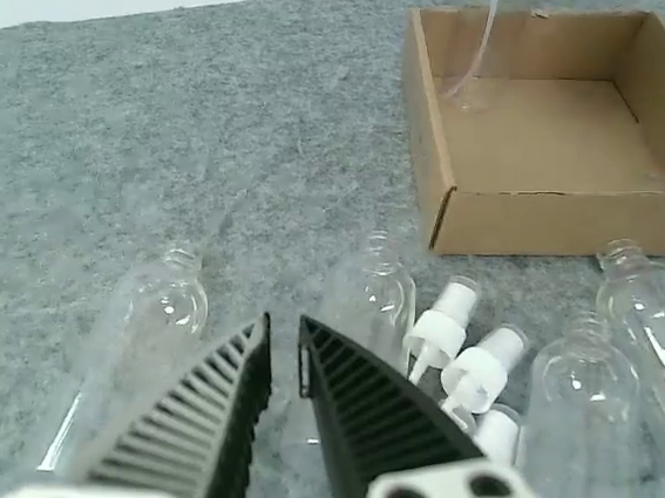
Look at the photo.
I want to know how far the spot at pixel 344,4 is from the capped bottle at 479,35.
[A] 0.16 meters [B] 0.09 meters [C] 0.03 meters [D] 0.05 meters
[A]
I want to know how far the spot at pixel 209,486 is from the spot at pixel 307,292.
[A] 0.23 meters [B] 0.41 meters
[A]
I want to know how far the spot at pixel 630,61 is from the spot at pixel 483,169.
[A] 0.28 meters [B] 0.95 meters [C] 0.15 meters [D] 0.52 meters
[C]
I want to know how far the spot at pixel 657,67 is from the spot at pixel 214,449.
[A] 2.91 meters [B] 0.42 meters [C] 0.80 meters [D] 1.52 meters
[B]
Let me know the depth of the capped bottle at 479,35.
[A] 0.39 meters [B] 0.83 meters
[A]
